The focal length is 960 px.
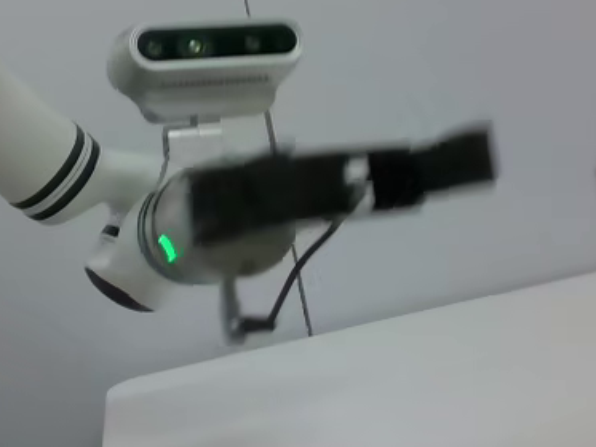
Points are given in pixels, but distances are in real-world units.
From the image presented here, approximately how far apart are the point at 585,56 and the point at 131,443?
0.528 m

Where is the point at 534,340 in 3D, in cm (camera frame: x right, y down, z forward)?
(18.0, 8.9, 75.6)

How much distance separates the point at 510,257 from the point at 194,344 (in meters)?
0.300

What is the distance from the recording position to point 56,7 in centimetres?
82.4

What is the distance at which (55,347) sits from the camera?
86.3 centimetres

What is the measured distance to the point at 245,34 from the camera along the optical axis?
540 millimetres

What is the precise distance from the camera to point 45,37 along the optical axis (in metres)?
0.827

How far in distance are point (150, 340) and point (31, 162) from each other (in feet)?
1.207

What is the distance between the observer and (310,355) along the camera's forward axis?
82.8cm

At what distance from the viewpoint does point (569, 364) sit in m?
0.694

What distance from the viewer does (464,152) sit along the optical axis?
488 millimetres

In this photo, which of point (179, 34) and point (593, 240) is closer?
point (179, 34)

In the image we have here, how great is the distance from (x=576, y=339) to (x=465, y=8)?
12.35 inches

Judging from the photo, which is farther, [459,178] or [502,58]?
[502,58]

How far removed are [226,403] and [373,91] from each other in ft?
1.012

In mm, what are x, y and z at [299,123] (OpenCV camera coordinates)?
(2, -90, 864)

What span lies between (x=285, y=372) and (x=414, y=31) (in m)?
0.325

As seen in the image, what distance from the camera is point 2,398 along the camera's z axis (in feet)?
2.830

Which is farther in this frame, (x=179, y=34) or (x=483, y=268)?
(x=483, y=268)

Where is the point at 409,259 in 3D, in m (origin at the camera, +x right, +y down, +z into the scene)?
(0.102, 0.033, 0.892)

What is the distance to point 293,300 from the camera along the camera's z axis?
88.5 centimetres
